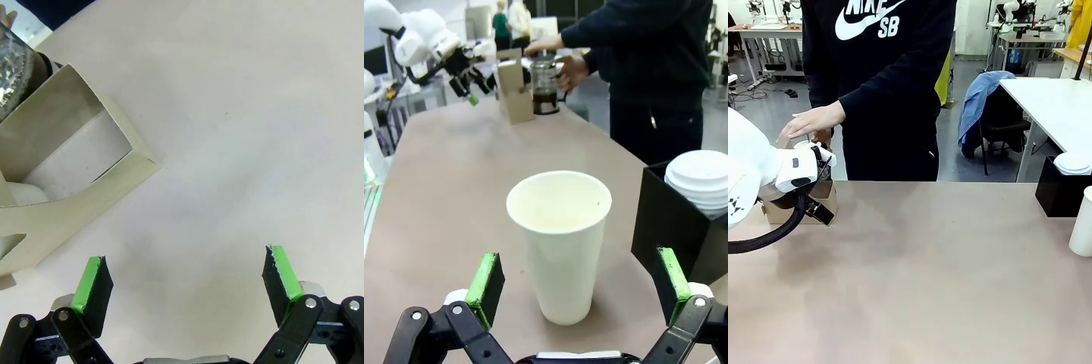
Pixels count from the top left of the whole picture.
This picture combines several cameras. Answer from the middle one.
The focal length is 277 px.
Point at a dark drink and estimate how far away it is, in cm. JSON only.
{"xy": [545, 101], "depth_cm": 90.2}
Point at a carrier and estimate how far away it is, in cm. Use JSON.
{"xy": [514, 91], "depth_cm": 89.5}
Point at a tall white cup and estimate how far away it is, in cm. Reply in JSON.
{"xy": [559, 243], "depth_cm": 20.4}
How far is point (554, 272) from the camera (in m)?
0.229
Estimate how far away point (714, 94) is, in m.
4.775
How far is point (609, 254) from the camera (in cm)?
39.2
